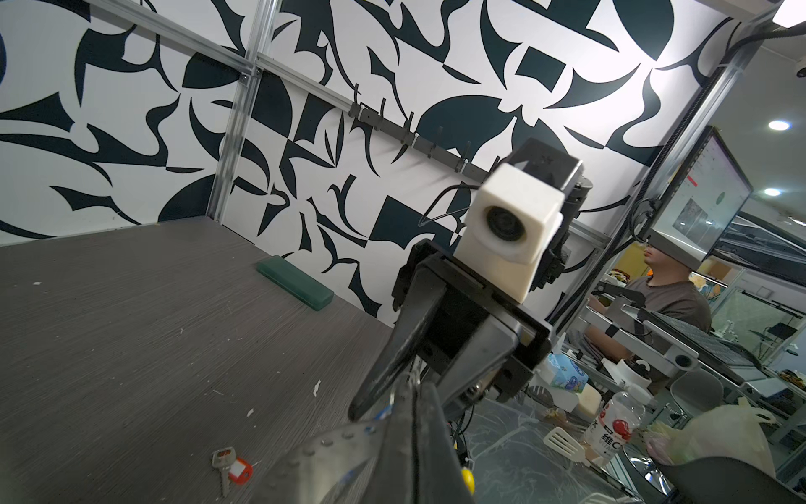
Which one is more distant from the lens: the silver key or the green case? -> The green case
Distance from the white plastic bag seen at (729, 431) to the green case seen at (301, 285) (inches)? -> ~58.3 inches
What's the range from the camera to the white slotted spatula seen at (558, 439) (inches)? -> ~25.7 inches
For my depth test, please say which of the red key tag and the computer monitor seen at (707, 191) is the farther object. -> The computer monitor
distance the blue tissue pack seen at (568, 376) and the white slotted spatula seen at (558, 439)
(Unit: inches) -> ~6.2 inches
